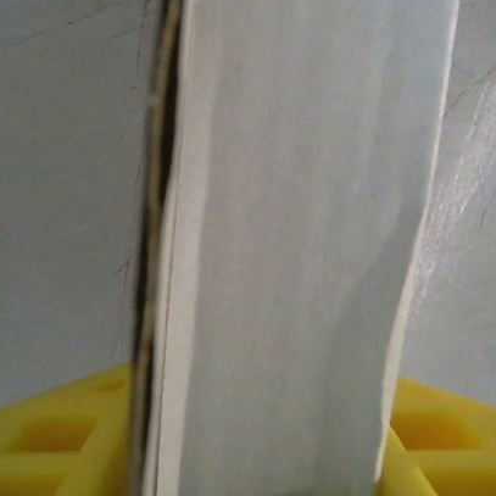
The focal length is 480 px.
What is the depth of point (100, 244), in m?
0.18
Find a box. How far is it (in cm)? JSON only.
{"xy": [305, 191], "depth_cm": 5.4}
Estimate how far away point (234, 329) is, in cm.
5.5
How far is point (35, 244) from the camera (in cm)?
17.7
